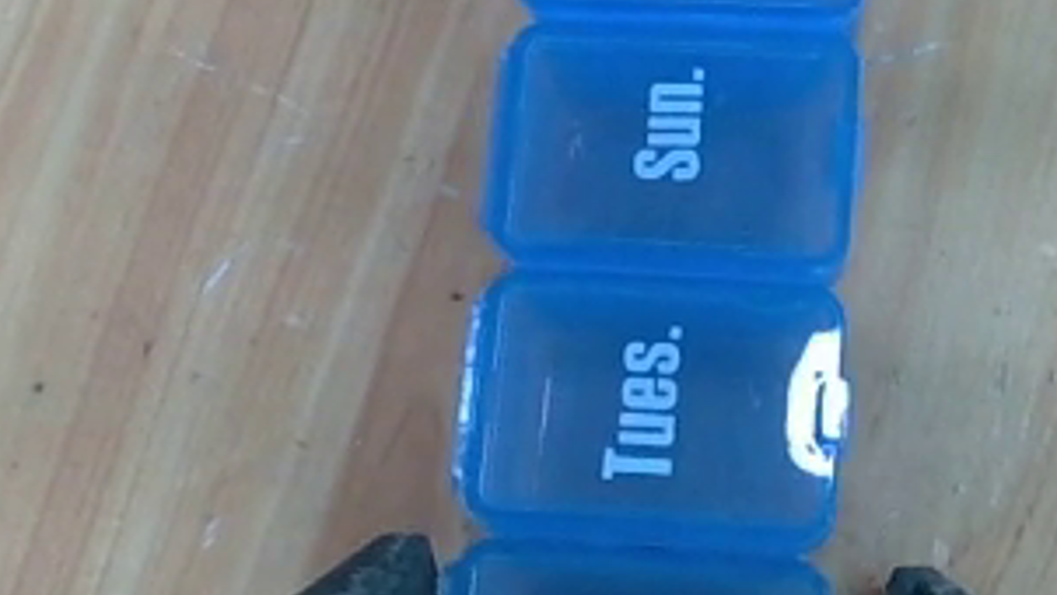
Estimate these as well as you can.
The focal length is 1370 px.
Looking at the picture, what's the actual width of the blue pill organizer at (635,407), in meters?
About 0.027 meters across.
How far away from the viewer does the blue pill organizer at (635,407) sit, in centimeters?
13.7 centimeters from the camera.
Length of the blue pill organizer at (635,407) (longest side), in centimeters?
My estimate is 3.9 centimeters.
